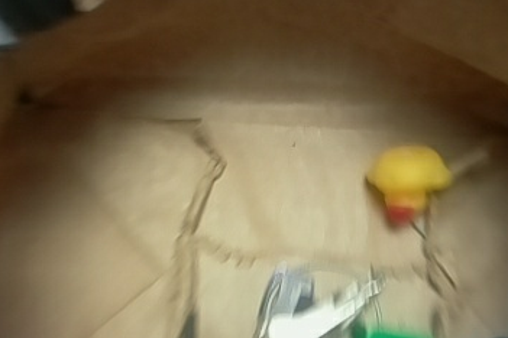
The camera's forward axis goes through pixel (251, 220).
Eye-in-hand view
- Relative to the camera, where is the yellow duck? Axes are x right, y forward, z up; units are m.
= (0.065, 0.200, 0.020)
